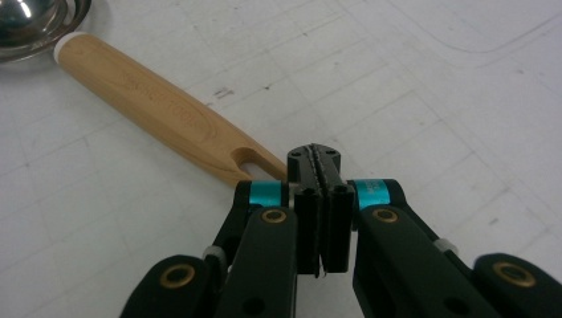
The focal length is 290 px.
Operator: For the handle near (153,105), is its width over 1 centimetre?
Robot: yes
